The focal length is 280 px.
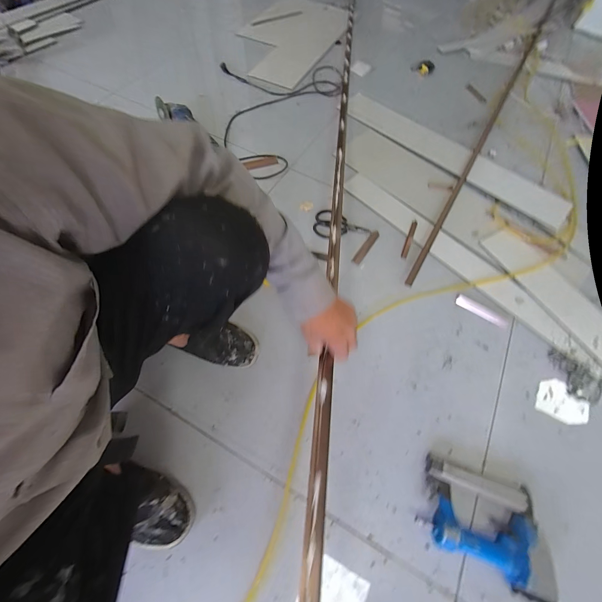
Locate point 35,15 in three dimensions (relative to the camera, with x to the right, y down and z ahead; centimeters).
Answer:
(-108.7, -116.8, 112.7)

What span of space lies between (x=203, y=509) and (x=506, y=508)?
55.9 cm

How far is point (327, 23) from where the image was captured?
4.318ft

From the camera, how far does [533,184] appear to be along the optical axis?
0.875 meters

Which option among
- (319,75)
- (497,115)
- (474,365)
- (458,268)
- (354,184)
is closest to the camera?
(474,365)

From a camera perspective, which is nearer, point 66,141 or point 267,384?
point 66,141

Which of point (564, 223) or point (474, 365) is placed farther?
point (564, 223)

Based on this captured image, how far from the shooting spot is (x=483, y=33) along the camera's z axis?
121.2 cm

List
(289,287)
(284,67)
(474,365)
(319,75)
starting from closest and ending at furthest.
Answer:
(289,287) → (474,365) → (319,75) → (284,67)

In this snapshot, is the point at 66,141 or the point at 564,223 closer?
the point at 66,141

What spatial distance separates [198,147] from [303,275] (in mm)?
195

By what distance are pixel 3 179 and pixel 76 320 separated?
0.119m

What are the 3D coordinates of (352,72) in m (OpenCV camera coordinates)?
(0.215, -0.951, 1.150)

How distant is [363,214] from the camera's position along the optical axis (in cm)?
83.6

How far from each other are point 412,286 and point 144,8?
1.766 m

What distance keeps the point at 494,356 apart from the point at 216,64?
64.31 inches

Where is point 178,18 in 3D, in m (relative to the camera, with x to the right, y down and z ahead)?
(-0.586, -1.355, 1.322)

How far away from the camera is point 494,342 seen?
2.201 feet

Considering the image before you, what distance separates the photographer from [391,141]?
957 mm

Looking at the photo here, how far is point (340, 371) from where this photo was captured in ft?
2.131

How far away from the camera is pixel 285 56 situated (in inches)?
49.04

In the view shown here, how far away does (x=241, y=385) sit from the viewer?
62.4cm

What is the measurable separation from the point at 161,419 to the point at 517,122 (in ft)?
4.816
